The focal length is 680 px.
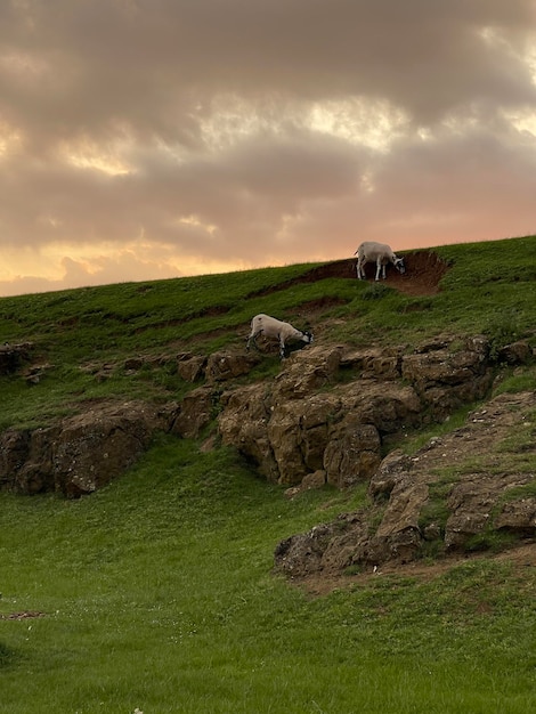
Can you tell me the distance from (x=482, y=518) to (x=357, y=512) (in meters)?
4.11

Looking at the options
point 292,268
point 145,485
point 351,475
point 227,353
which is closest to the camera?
point 351,475

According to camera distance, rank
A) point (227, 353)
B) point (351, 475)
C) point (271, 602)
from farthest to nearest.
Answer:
point (227, 353) > point (351, 475) > point (271, 602)

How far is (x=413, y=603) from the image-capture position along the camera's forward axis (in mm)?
12961

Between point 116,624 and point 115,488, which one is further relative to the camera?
point 115,488

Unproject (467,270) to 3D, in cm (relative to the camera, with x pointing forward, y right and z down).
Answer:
(3788, 1102, -477)

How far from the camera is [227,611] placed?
1540 centimetres

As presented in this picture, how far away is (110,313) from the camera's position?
46.9 m

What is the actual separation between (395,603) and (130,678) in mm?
5099

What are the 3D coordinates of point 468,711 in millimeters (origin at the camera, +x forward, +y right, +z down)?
(9117, 2668, 4720)

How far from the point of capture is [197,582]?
1870 centimetres

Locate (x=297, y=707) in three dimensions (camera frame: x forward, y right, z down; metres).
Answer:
(9.62, 0.41, 4.93)

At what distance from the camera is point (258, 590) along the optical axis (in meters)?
16.3

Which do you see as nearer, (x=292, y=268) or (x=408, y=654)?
(x=408, y=654)

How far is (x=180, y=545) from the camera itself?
23125mm

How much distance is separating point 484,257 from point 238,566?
1090 inches

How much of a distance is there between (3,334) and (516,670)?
1705 inches

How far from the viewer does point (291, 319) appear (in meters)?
38.2

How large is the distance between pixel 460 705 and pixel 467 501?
6423 millimetres

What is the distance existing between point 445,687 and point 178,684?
4.14 m

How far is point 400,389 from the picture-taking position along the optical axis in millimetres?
25891

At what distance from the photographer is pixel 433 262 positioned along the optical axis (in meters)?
41.7

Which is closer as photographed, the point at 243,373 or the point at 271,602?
the point at 271,602
